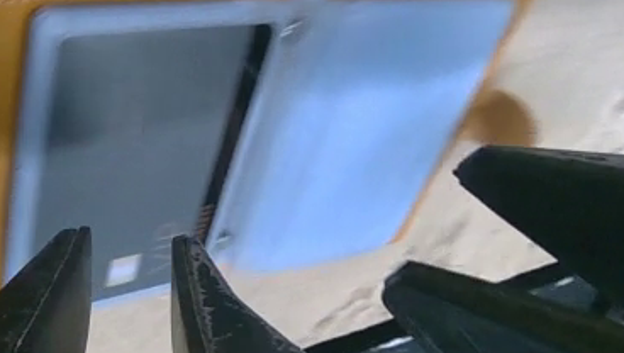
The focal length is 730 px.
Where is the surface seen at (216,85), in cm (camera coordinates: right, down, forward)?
(-2.3, -2.1, 16.9)

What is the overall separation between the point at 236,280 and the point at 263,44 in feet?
0.329

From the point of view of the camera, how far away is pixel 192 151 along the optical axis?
17.8cm

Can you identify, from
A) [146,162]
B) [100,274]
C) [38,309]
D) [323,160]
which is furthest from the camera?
[323,160]

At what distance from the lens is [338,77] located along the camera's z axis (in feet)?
0.636

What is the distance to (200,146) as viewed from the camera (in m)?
0.178

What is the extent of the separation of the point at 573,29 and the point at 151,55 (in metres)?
0.160

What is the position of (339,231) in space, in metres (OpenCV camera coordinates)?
(0.008, 0.017, 0.243)

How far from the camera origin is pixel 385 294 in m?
0.162

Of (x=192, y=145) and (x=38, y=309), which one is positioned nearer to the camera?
(x=38, y=309)

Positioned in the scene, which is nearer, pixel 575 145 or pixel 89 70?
pixel 89 70

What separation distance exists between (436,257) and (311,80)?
0.501 feet

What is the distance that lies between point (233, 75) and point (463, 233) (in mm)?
175

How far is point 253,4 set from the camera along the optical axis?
16.8 centimetres

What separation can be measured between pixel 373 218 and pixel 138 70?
115 mm

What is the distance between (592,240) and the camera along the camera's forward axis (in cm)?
17.9

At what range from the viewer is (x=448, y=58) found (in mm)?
215

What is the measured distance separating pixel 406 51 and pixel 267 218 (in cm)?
6.2

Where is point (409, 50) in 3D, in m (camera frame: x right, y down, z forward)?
(0.025, -0.034, 0.204)

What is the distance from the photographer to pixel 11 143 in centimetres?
15.5

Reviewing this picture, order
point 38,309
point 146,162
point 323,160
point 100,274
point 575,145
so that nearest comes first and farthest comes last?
point 38,309, point 146,162, point 100,274, point 323,160, point 575,145

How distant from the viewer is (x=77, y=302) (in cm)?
10.2
